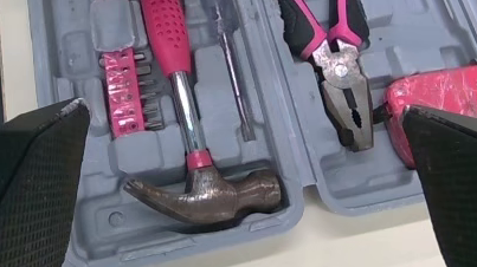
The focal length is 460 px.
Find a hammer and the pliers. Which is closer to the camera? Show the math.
Hammer: pixel (211, 199), depth ≈ 22.5 cm
Pliers: pixel (346, 91), depth ≈ 25.1 cm
Depths: 22.5 < 25.1
Closer: hammer
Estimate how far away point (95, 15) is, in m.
0.253
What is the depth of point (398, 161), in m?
0.250
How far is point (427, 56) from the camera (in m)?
0.269
